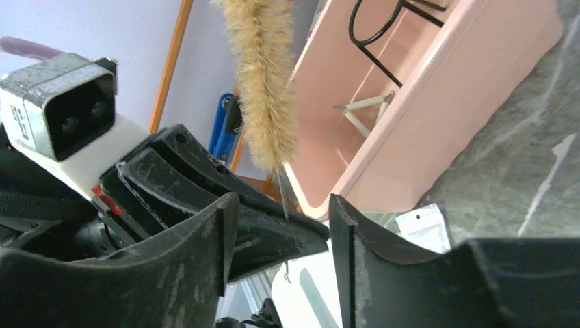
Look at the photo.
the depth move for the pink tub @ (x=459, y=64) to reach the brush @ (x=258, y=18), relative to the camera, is closer
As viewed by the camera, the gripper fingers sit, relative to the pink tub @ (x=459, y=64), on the left.
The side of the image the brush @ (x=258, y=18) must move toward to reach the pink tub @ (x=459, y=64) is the right.
